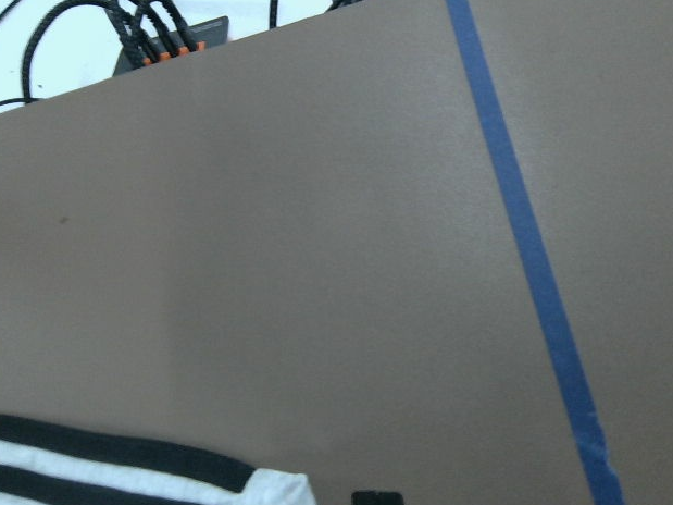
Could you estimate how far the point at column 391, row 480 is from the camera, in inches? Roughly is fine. about 7 inches
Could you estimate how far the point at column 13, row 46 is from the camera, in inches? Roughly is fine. about 18 inches
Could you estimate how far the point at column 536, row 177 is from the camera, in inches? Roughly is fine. about 8 inches
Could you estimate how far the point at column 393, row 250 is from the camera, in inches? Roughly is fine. about 8 inches
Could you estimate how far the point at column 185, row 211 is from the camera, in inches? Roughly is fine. about 10 inches
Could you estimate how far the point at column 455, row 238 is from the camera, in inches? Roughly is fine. about 8 inches
